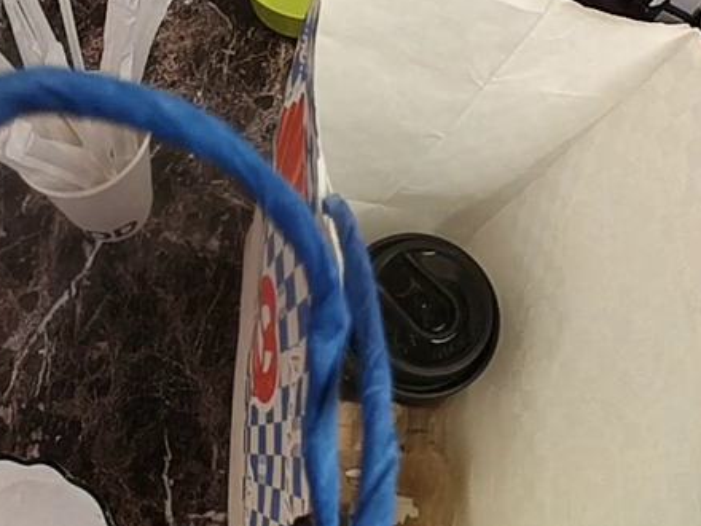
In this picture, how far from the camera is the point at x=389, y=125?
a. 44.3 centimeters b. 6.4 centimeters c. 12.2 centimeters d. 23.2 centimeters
d
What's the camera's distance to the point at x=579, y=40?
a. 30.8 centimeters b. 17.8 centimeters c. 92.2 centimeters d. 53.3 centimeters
b
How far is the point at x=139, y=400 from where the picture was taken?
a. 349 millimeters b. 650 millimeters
a
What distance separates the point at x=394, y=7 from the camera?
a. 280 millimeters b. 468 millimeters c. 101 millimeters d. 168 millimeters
d
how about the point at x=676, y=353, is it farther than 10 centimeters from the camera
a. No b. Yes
b
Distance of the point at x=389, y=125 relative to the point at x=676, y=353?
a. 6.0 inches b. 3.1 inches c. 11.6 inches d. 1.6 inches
a
